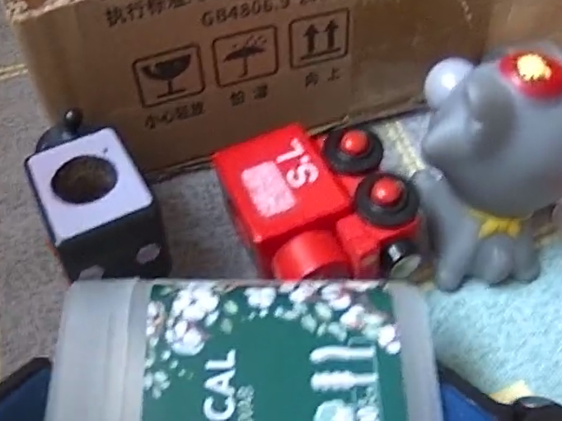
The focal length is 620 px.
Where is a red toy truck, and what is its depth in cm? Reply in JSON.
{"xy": [317, 208], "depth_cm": 17.0}
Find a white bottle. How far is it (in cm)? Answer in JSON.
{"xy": [235, 409], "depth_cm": 11.6}
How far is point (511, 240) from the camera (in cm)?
17.0
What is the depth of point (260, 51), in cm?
18.3
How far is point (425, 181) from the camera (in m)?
0.180
